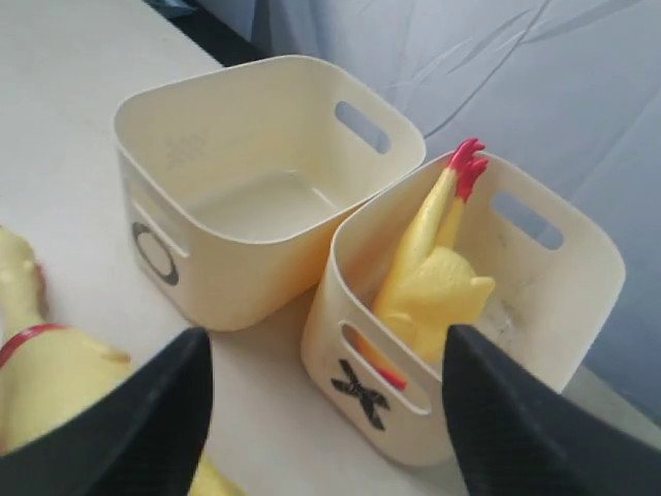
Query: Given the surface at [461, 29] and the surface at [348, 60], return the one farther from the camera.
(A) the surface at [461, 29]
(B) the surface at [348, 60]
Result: (B) the surface at [348, 60]
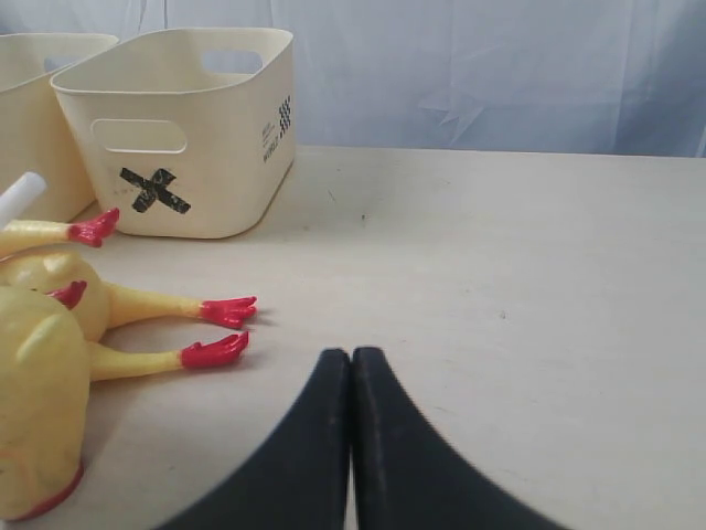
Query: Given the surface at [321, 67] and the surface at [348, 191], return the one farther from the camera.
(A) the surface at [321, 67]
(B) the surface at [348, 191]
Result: (A) the surface at [321, 67]
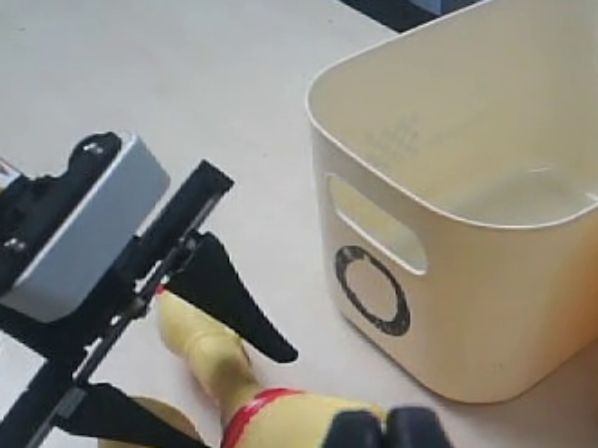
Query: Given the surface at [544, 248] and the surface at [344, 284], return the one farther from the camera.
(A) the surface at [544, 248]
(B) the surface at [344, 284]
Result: (B) the surface at [344, 284]
